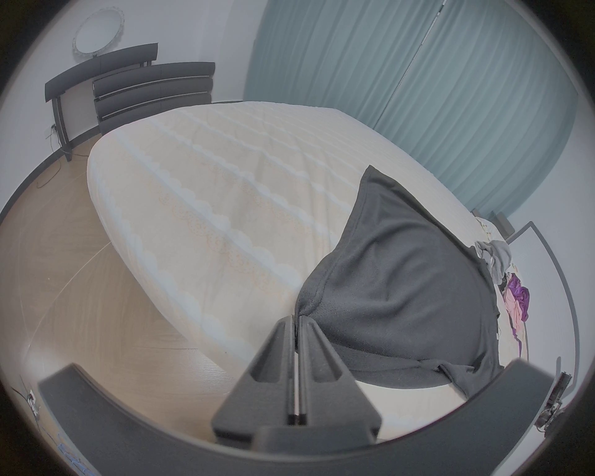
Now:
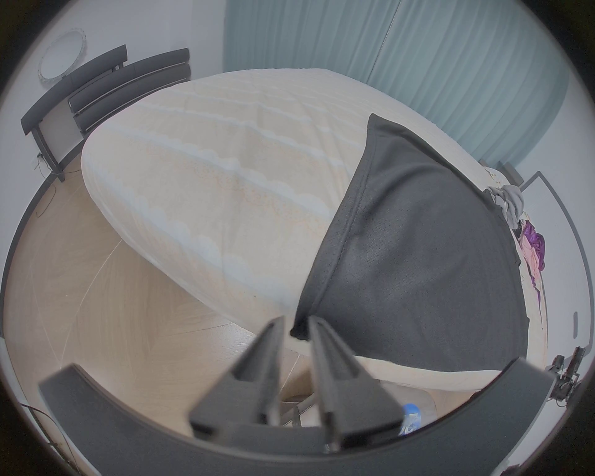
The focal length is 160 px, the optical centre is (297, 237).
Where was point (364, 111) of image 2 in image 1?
[362, 163]
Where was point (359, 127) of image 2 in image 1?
[352, 184]
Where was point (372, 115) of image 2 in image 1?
[369, 167]
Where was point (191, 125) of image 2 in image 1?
[193, 166]
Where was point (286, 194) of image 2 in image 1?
[267, 263]
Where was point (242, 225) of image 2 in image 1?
[222, 289]
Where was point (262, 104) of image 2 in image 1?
[265, 151]
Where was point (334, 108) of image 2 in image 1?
[334, 162]
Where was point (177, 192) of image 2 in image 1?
[169, 243]
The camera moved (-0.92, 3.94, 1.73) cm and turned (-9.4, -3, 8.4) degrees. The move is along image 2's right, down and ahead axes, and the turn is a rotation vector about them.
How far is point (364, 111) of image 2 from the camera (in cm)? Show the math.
Match in image 1: (362, 163)
Lens distortion: too large to triangulate
Depth ~ 32.0 cm
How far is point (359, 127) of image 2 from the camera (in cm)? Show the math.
Match in image 1: (352, 184)
Lens distortion: too large to triangulate
Depth ~ 24.6 cm
